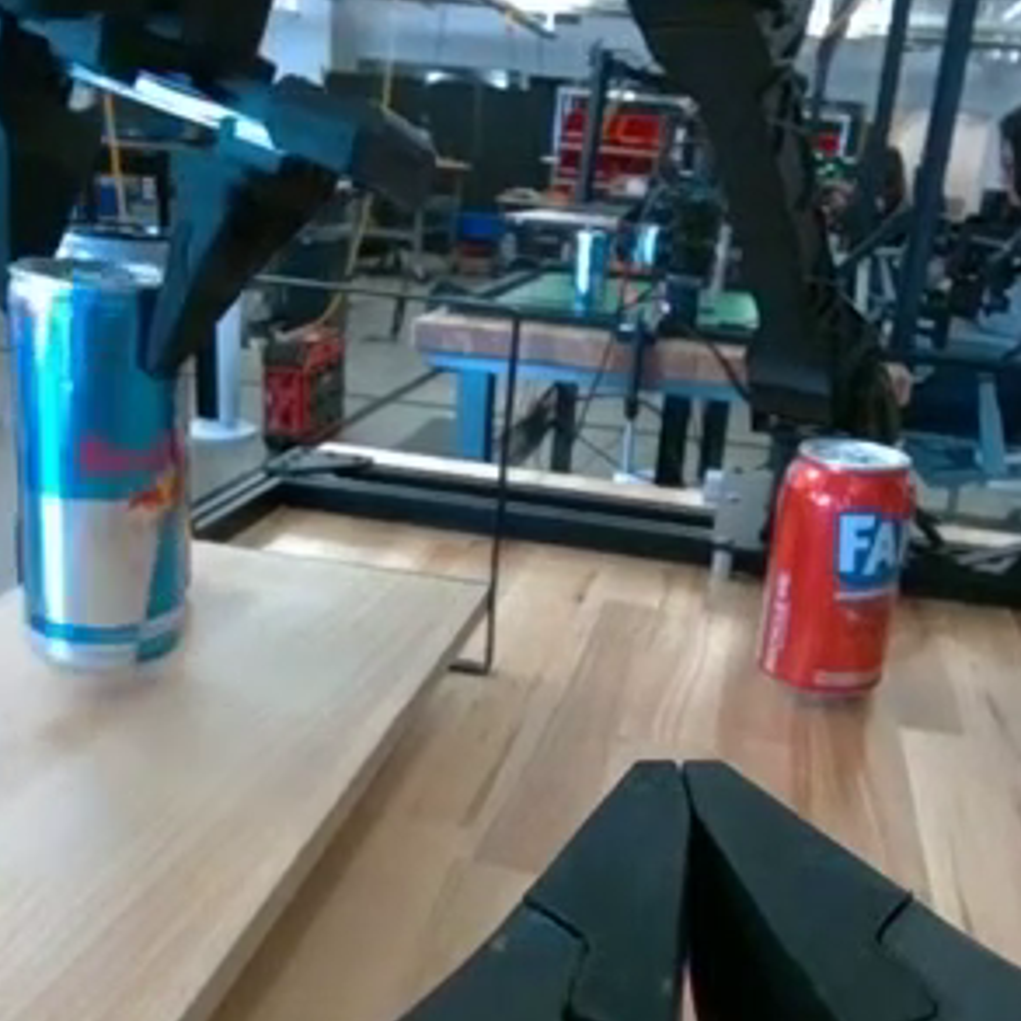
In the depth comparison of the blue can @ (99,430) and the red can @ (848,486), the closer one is the blue can.
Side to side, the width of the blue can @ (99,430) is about 2.1 inches.
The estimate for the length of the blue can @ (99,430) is 5.7 inches.
